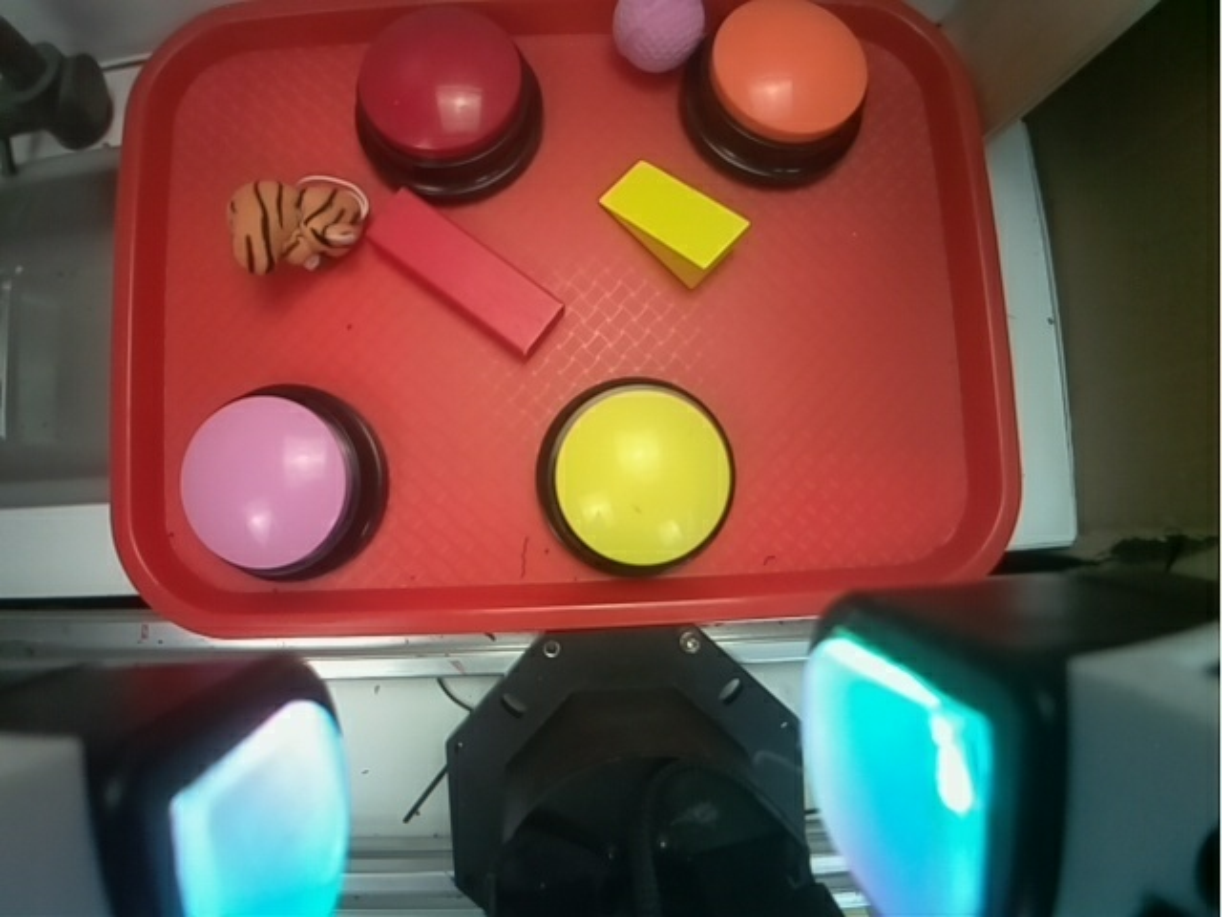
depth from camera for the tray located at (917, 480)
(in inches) 11.5 inches
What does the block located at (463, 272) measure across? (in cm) 2.8 centimeters
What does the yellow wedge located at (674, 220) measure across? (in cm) 3.4 centimeters
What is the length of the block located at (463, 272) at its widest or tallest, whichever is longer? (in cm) 9.4 centimeters
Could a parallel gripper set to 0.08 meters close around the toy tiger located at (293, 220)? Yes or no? Yes
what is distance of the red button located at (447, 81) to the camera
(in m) 0.257 meters
